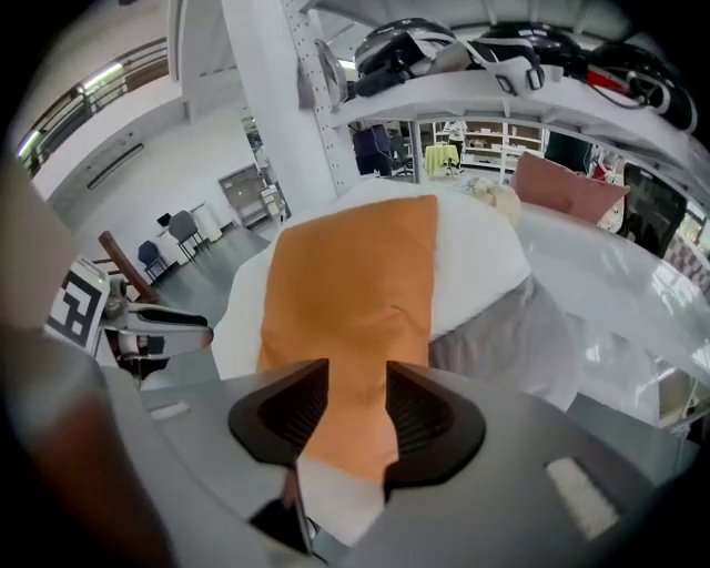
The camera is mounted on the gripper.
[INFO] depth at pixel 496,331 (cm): 20.7
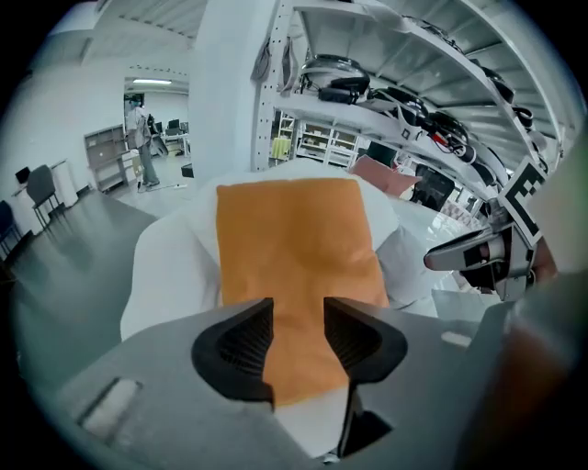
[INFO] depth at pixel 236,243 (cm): 26.3
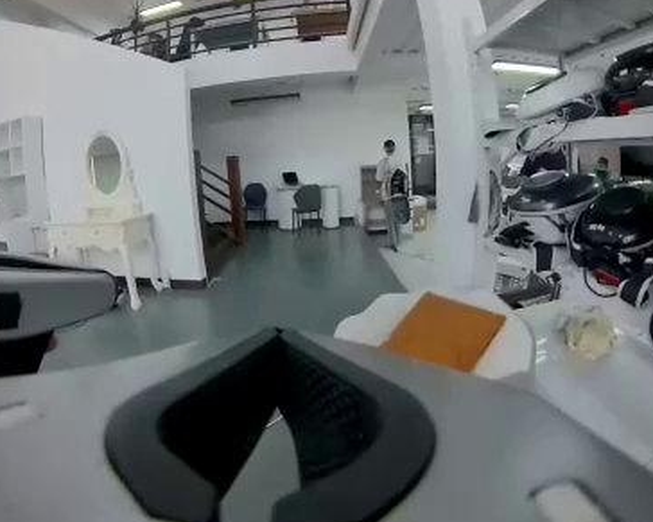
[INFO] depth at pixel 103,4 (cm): 281.0
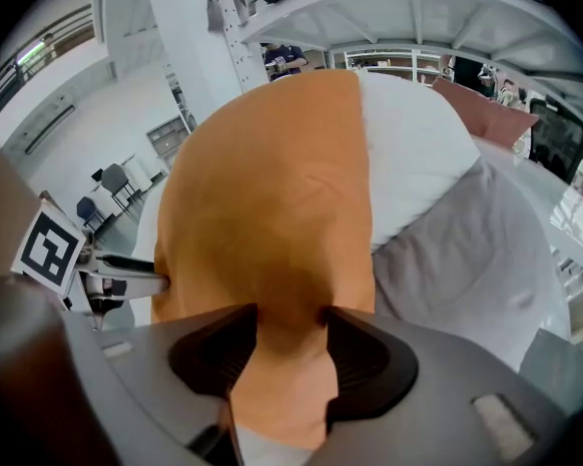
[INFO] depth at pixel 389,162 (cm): 16.1
